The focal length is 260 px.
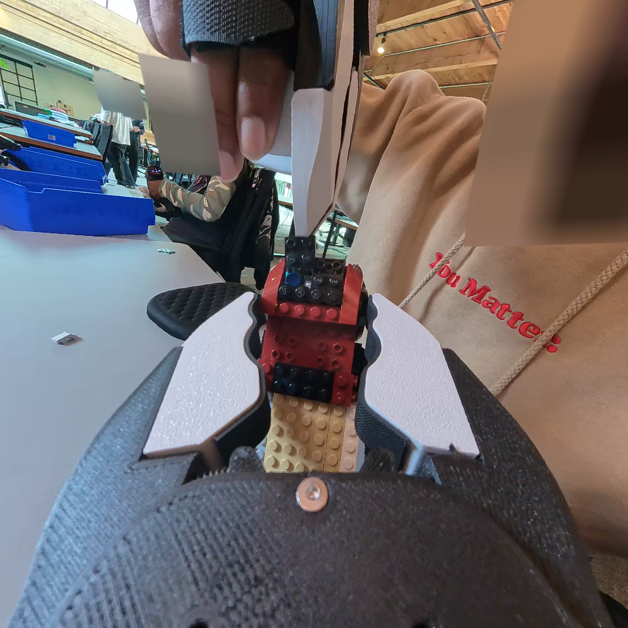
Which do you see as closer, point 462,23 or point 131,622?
point 131,622

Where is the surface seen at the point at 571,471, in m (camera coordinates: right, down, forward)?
(0.167, 0.102, 0.171)

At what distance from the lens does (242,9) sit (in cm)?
8.5

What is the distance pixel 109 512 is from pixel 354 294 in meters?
0.106

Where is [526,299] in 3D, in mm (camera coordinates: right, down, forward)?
(159, -11, 197)

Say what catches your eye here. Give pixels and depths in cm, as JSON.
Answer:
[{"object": "tan plate", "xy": [305, 438], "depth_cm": 12.9}, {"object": "black chair armrest", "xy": [193, 305], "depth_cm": 37.0}, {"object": "small black plate", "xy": [299, 251], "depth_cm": 13.4}, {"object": "grey table", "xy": [68, 357], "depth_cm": 25.8}]

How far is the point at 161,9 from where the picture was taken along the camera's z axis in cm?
9.9

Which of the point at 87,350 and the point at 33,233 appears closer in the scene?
the point at 87,350

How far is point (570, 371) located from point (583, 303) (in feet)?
0.147

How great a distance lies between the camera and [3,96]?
4.046 metres

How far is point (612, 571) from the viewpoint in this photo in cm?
18.0

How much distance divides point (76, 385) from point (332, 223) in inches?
129.03

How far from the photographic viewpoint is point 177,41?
4.12 inches

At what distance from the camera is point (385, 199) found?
0.293 meters

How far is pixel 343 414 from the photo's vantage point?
0.131 metres

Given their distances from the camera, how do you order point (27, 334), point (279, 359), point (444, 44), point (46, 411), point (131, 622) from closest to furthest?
point (131, 622)
point (279, 359)
point (46, 411)
point (27, 334)
point (444, 44)

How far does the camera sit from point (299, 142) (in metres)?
0.105

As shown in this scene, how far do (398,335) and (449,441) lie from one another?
41mm
